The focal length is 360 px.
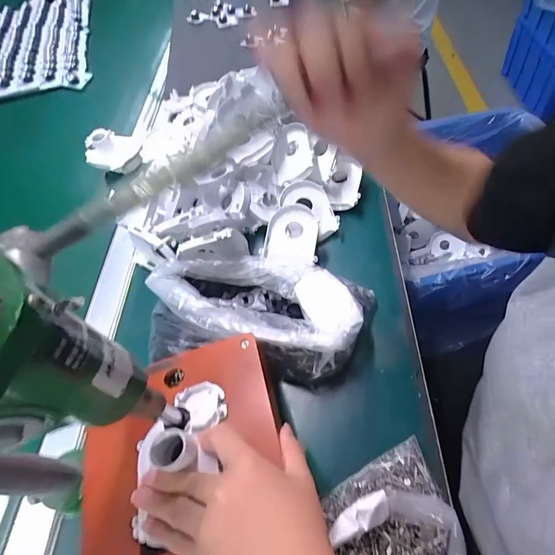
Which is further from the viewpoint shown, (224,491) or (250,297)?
(250,297)

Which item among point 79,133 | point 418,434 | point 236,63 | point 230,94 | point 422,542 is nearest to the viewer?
point 422,542

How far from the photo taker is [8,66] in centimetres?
83.2

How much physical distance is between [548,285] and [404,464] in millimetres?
199

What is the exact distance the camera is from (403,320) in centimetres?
39.1

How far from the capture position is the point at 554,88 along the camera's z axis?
1139 mm

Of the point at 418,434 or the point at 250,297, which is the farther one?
the point at 250,297

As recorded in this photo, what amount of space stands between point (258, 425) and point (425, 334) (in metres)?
0.478

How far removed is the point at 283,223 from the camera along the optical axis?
46.0 centimetres

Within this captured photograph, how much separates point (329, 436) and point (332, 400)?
0.034m

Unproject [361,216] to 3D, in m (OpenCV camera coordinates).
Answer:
(0.119, -0.085, 0.476)

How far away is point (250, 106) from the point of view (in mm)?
528

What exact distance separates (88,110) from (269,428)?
781 mm

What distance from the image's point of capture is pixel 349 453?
345 millimetres

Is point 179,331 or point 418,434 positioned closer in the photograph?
point 418,434

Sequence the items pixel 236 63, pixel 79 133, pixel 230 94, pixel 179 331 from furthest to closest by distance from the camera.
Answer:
1. pixel 236 63
2. pixel 79 133
3. pixel 230 94
4. pixel 179 331

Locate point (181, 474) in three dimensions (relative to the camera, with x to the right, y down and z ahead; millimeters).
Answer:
(-67, 145, 289)

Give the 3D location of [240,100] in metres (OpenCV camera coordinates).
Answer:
(-0.047, -0.258, 0.520)

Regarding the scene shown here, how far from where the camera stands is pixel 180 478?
11.29 inches

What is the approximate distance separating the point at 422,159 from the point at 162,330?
0.314 metres

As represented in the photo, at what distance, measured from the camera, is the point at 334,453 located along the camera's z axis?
347mm

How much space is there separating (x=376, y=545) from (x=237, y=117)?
544 mm

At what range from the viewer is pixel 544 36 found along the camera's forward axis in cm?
113.5
